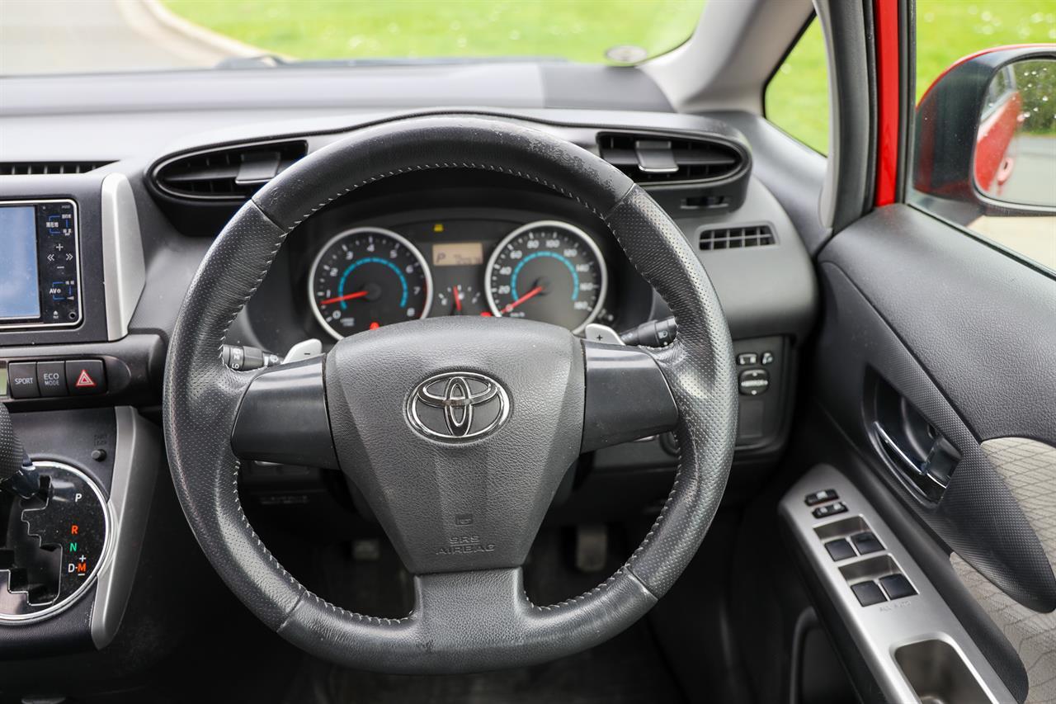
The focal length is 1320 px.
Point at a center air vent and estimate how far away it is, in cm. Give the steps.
Pixel: (227, 170)
Endpoints: (157, 184), (306, 153)
Span in pixels = sqrt((306 - 157)^2 + (184 - 153)^2) = 152 px
True span: about 12.9 cm
Depth = focal length * true span / span in pixels = 1320 * 12.9 / 152 = 112.0 cm
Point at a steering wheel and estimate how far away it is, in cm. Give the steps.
Pixel: (451, 415)
Endpoints: (168, 432), (734, 399)
Span in pixels = sqrt((734 - 168)^2 + (432 - 399)^2) = 567 px
True span: about 38.3 cm
Depth = focal length * true span / span in pixels = 1320 * 38.3 / 567 = 89.2 cm
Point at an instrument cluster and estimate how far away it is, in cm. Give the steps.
Pixel: (457, 274)
Endpoints: (308, 278), (607, 270)
Span in pixels = sqrt((607 - 308)^2 + (278 - 270)^2) = 299 px
True span: about 26.7 cm
Depth = focal length * true span / span in pixels = 1320 * 26.7 / 299 = 117.9 cm
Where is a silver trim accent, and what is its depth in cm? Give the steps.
Pixel: (127, 518)
Endpoints: (106, 644), (138, 413)
Span in pixels = sqrt((138 - 106)^2 + (644 - 413)^2) = 233 px
True span: about 18.8 cm
Depth = focal length * true span / span in pixels = 1320 * 18.8 / 233 = 106.5 cm
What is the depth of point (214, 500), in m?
0.87
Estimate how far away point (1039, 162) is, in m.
1.04
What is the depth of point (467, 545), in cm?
89.5
